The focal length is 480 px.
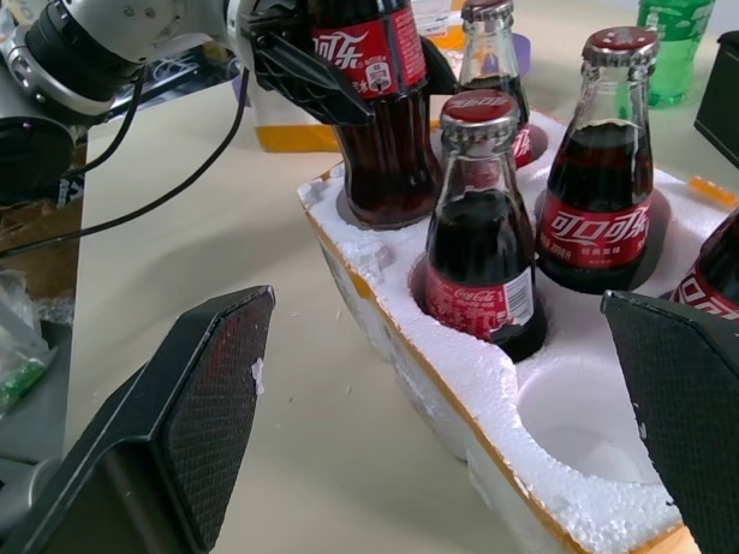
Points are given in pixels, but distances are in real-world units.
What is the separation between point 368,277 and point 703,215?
159 mm

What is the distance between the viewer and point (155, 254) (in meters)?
0.468

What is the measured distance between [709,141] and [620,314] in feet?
1.529

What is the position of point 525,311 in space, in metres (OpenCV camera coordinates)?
(0.071, 0.016, 0.216)

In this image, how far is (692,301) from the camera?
7.26 inches

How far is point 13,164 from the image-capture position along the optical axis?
0.961 feet

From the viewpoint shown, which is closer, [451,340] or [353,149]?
[451,340]

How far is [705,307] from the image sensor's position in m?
0.180

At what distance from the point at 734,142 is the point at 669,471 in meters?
0.455

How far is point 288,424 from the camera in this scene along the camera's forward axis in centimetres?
30.4

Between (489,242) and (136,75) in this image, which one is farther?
(136,75)

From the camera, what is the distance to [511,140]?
0.174 metres

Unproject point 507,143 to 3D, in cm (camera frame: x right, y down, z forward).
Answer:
(5.1, -4.9, 17.4)

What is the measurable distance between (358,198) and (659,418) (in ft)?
0.679

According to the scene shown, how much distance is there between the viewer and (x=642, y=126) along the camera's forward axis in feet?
0.649

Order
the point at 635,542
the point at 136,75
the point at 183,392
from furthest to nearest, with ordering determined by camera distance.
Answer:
the point at 136,75 → the point at 635,542 → the point at 183,392

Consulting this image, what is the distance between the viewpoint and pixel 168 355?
0.068 meters

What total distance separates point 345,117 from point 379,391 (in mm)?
172

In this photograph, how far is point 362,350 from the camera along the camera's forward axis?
1.100ft

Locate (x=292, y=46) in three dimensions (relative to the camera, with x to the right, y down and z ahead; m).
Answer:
(-0.038, -0.115, 0.235)

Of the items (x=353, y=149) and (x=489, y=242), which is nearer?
(x=489, y=242)

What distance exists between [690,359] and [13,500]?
1.606ft

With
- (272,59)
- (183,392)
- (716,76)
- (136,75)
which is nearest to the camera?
(183,392)
